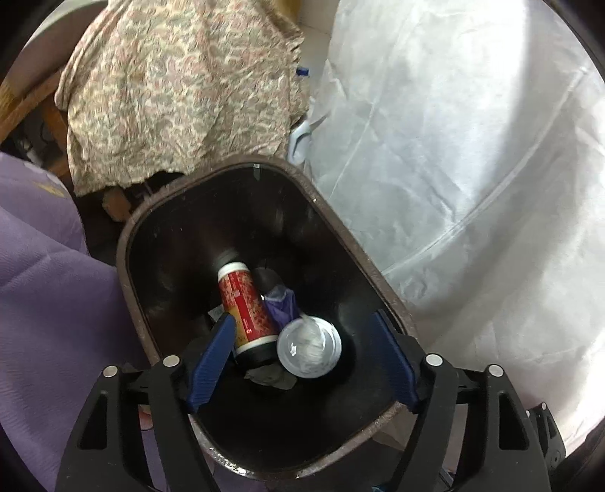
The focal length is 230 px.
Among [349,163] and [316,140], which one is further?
[316,140]

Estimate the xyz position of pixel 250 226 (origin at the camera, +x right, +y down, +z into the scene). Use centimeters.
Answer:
(-7.9, -3.9, 33.2)

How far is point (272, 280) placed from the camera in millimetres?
427

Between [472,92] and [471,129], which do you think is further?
[471,129]

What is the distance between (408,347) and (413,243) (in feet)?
0.749

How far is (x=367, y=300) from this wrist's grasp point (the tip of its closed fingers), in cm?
10.5

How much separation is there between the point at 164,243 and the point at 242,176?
124mm

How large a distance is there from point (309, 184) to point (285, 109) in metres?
0.407

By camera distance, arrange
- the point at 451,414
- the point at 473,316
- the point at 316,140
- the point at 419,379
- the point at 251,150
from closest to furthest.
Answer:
the point at 451,414, the point at 419,379, the point at 473,316, the point at 316,140, the point at 251,150

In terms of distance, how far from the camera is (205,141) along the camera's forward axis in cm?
45.5

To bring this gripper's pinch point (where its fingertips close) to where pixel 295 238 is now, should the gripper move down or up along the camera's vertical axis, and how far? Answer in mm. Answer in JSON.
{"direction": "up", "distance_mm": 54}

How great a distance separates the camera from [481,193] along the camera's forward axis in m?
0.177

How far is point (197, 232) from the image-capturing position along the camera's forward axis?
0.926 feet

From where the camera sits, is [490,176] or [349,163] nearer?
[490,176]

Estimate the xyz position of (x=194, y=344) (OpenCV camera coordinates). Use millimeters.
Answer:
(-44, 37, 81)

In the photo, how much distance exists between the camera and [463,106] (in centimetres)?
14.3

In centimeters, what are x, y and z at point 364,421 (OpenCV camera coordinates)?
(5.3, 15.0, 16.3)

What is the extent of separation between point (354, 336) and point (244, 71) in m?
0.537

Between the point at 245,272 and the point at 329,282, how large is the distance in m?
0.191

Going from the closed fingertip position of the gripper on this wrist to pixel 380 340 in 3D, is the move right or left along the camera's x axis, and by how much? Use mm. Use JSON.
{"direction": "right", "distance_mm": 34}

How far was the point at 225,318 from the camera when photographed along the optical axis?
99 millimetres

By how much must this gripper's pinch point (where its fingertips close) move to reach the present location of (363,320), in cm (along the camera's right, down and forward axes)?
(6.3, 3.8, 10.7)

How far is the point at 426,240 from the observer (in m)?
0.260

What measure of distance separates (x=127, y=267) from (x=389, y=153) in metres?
0.301

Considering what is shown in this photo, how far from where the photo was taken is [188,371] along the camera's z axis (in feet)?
0.219

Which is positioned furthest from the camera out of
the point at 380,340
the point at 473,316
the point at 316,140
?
the point at 316,140

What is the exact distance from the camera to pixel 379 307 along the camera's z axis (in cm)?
20.2
